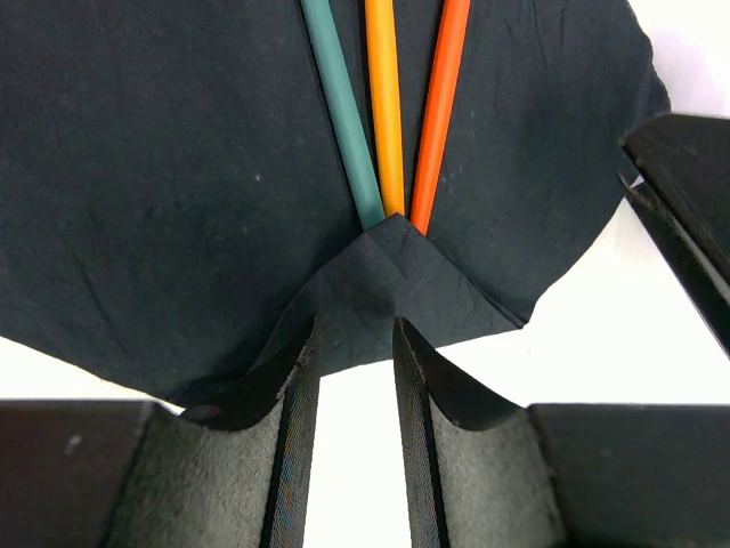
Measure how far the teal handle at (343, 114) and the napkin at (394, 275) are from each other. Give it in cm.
5.5
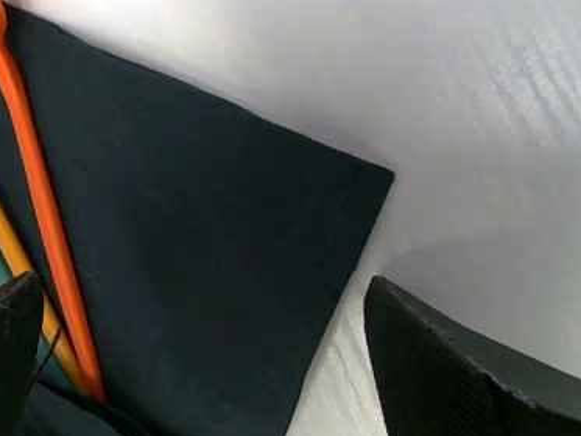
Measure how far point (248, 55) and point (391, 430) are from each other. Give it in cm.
9.6
